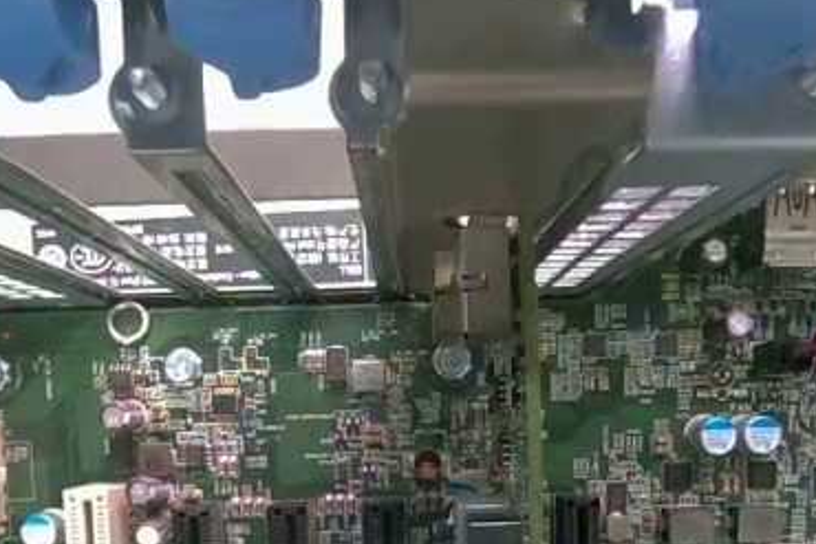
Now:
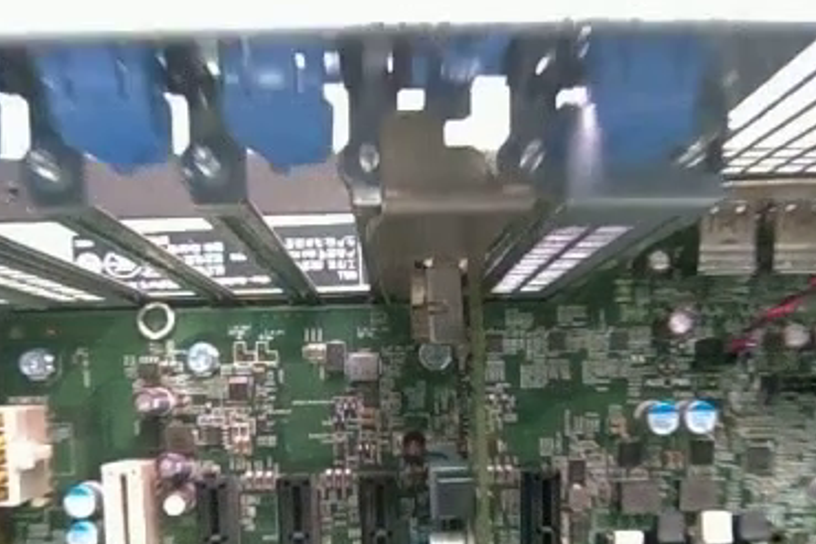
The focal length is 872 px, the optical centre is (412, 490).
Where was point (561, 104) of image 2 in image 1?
[639, 6]
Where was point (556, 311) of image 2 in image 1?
[593, 311]
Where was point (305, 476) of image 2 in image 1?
[301, 503]
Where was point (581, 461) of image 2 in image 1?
[621, 485]
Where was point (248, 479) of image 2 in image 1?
[234, 505]
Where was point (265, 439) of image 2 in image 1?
[255, 459]
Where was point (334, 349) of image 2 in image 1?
[334, 355]
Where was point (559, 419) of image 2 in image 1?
[596, 436]
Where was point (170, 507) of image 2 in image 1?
[144, 539]
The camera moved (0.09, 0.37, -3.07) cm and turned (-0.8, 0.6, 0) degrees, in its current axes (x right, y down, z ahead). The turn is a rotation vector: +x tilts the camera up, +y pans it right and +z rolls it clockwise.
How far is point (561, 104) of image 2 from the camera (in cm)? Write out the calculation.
Match in image 1: (639, 6)
Lens distortion: small
Without the rotation = (639, 6) rotated by (0.8, -0.6, 0) degrees = (631, -9)
Shift in y = -9 - 104 = -113 px
Pixels from centre = -9 - 490 = -499 px
Depth = (focal length × move down - pixels from centre × move ahead) / shift = (872 × 0.37 - (-499) × (-3.07)) / (-113) = (322.64 - 1531.93) / (-113) = -1209.29 / (-113) = 10.7 cm
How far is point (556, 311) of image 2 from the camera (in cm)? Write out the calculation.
Match in image 1: (593, 311)
Lens distortion: small
Without the rotation = (593, 311) rotated by (0.8, -0.6, 0) degrees = (584, 299)
Shift in x = 584 - 556 = 28 px
Pixels from centre = 584 - 412 = 172 px
Depth = (focal length × move right - pixels from centre × move ahead) / shift = (872 × 0.09 - 172 × (-3.07)) / 28 = (78.48 - (-528.04)) / 28 = 606.52 / 28 = 21.7 cm
